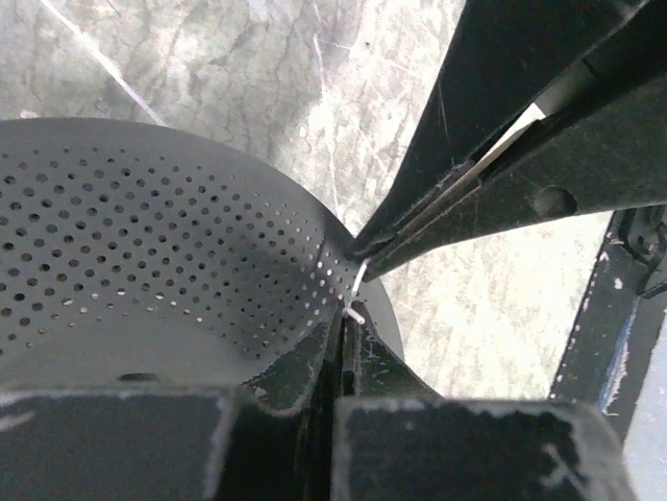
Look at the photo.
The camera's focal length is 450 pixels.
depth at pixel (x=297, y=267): 15 cm
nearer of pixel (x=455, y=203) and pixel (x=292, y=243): pixel (x=455, y=203)
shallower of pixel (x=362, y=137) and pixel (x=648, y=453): pixel (x=362, y=137)
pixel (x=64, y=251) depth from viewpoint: 12 cm
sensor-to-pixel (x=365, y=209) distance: 24 cm
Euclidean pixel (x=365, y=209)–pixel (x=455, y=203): 13 cm
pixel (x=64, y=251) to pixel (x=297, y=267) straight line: 7 cm
